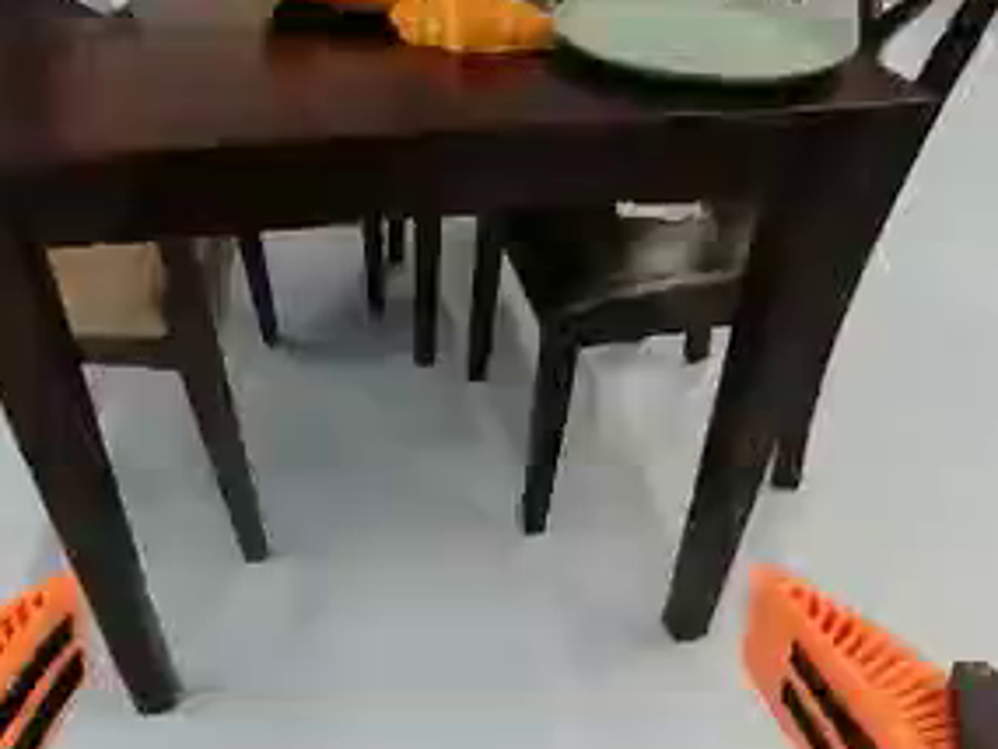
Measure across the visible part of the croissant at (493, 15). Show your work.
True size ≈ 13.0 cm
Endpoints: (393, 15), (548, 15)
Size in pixels = 548 − 393 = 155 px
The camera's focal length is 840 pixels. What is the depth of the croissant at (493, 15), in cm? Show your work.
Depth = focal length × true size ÷ size in pixels = 840 × 13.0 ÷ 155 = 70.5 cm
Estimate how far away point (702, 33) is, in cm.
72.6
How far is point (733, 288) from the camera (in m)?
1.010
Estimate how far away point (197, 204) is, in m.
0.587
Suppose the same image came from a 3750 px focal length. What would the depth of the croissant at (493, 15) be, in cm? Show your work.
Depth = focal length × true size ÷ size in pixels = 3750 × 13.0 ÷ 155 = 314.5 cm
